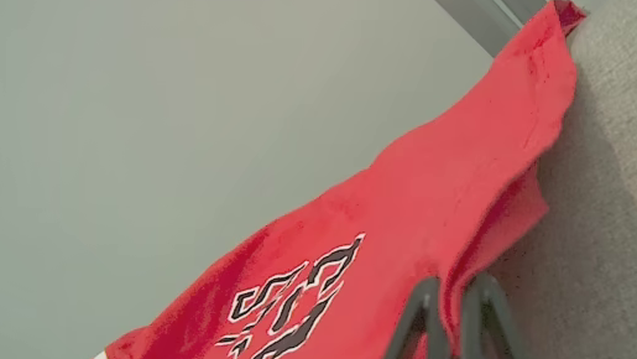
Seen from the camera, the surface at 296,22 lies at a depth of 22.5 inches.
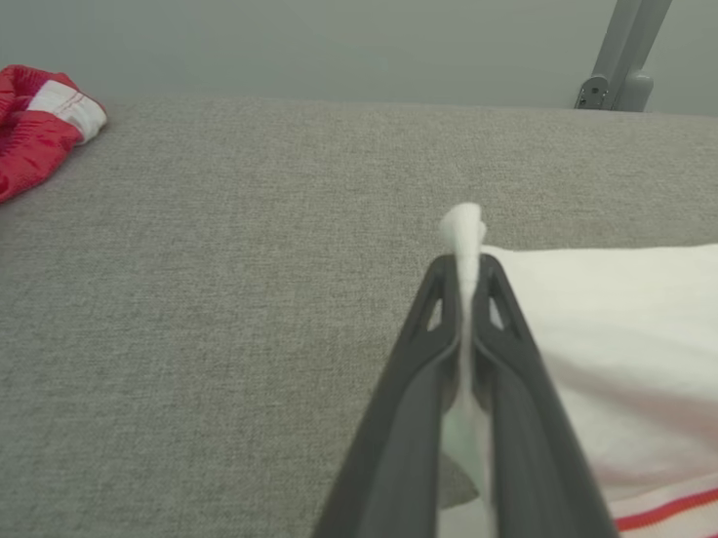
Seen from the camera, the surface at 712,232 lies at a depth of 7.7 inches.
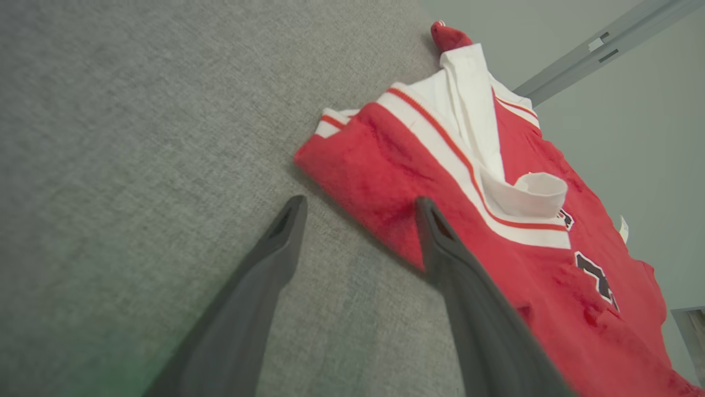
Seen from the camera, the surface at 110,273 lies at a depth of 2.6 inches.
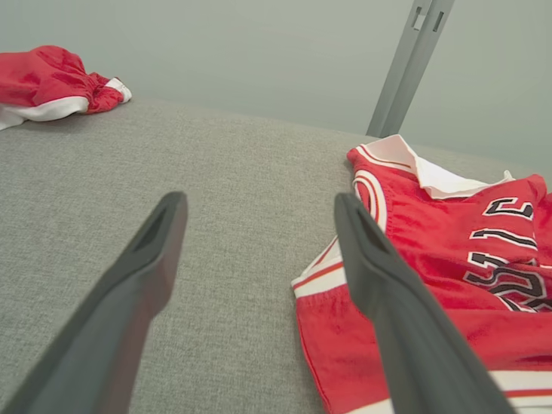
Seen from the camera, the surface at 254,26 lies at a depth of 24.7 inches.
